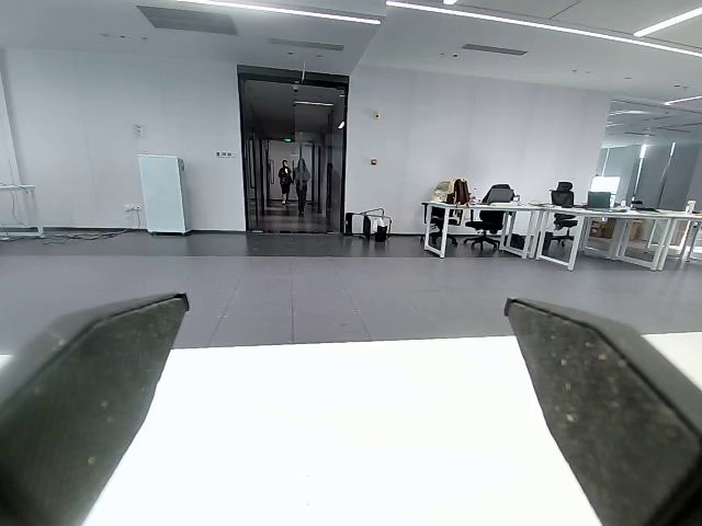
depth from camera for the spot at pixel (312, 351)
I'd estimate 438 mm.
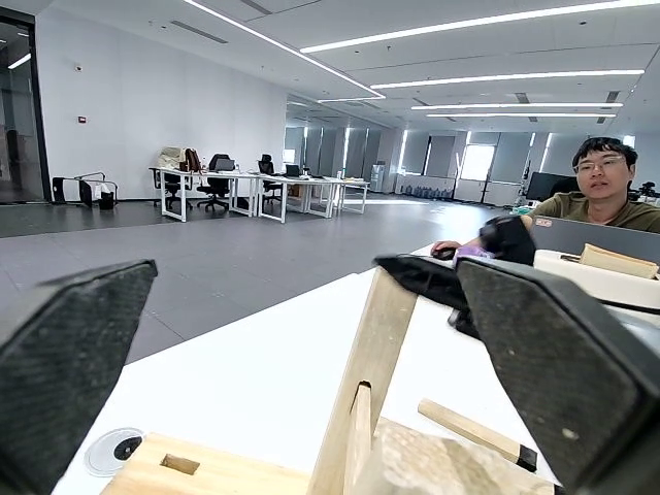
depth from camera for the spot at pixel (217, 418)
I'd estimate 391 mm.
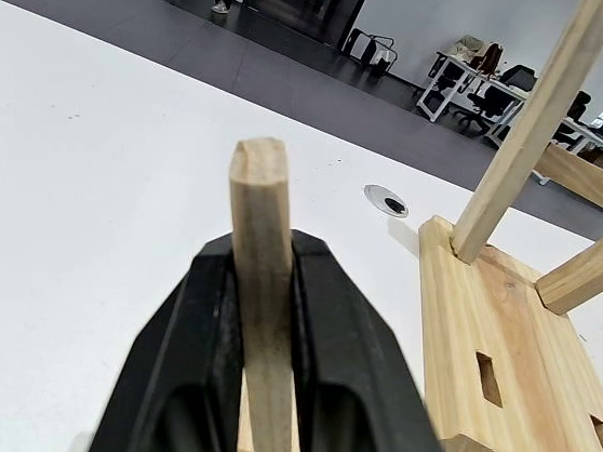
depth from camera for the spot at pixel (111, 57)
I'd estimate 391 mm.
